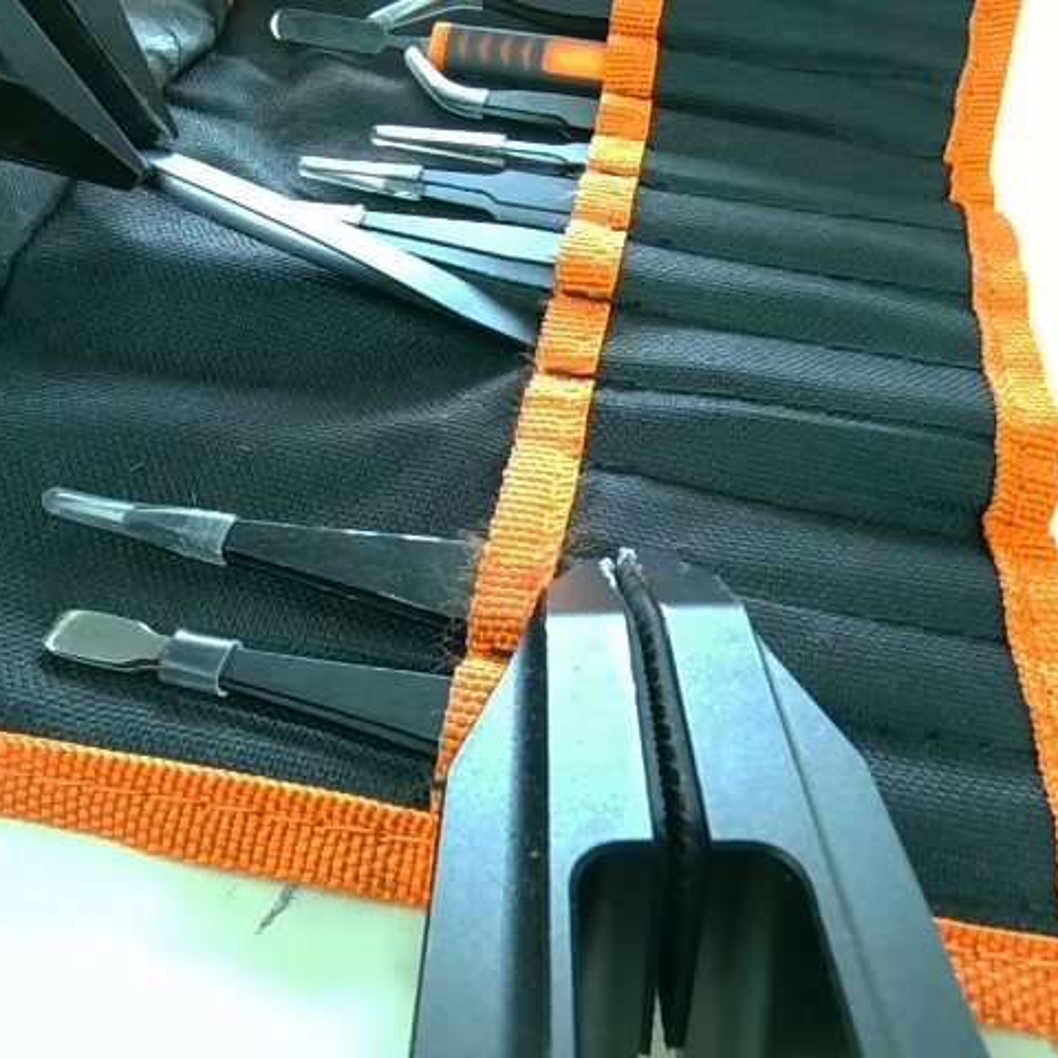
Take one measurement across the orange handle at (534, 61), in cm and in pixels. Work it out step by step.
Physical size ~ 3.4 cm
Opposite edges: (428, 49), (603, 69)
Size in the image = sqrt((603 - 428)**2 + (69 - 49)**2) = 176 px
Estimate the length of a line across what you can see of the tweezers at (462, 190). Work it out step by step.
Physical size ~ 4.9 cm
Opposite edges: (300, 170), (571, 205)
Size in the image = sqrt((571 - 300)**2 + (205 - 170)**2) = 273 px
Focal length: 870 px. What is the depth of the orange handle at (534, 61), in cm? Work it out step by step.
Depth = focal length * physical size / size in the image = 870 * 3.4 / 176 = 16.8 cm
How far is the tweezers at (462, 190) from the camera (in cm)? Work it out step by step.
Depth = focal length * physical size / size in the image = 870 * 4.9 / 273 = 15.6 cm
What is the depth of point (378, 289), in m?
0.133
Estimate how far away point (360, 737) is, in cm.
9.6
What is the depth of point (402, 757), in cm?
9.6
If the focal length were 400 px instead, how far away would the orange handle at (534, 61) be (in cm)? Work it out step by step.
Depth = focal length * physical size / size in the image = 400 * 3.4 / 176 = 7.7 cm
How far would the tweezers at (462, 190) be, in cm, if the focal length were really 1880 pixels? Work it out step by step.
Depth = focal length * physical size / size in the image = 1880 * 4.9 / 273 = 33.7 cm
